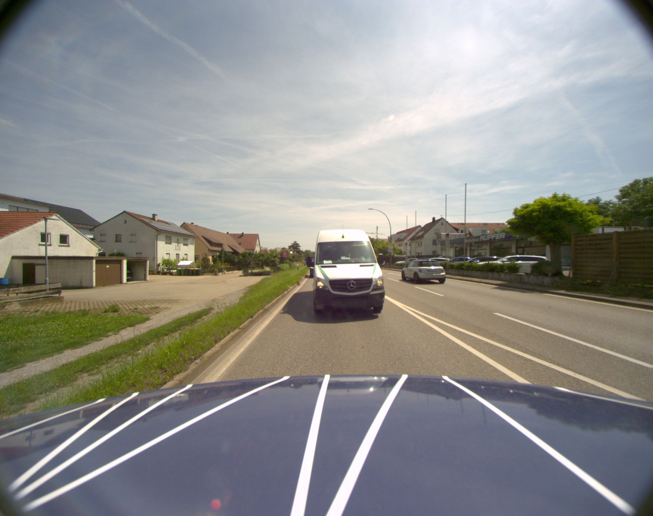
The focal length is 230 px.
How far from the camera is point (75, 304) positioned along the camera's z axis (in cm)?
1148

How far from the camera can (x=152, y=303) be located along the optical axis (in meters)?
11.4

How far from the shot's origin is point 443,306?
775cm

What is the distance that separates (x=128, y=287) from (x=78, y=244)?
31.0 feet

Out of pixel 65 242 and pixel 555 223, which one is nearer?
pixel 555 223

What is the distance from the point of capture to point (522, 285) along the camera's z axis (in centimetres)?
1174

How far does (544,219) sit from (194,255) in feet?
161

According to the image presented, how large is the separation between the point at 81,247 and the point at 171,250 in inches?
559

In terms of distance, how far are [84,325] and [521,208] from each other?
61.0 feet

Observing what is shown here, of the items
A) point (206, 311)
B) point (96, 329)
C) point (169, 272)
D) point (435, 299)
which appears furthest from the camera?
point (169, 272)

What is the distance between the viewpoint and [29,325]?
273 inches

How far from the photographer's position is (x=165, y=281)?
1015 inches

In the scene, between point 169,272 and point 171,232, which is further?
point 171,232

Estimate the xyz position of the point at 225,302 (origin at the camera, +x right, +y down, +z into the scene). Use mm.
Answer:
(-5093, 2087, 11414)

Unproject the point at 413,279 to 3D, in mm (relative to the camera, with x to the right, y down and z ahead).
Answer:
(5221, 1141, 14050)

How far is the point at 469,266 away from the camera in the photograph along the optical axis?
16485 millimetres

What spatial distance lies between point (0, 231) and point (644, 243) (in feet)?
122

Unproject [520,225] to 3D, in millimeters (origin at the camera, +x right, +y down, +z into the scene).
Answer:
(9303, -1681, 11076)

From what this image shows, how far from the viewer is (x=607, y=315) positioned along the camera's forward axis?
238 inches

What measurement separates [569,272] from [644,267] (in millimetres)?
2100

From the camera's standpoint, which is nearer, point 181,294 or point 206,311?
point 206,311

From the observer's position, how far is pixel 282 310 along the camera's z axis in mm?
7581

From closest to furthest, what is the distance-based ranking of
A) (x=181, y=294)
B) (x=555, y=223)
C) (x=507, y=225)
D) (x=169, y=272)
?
(x=555, y=223) → (x=507, y=225) → (x=181, y=294) → (x=169, y=272)
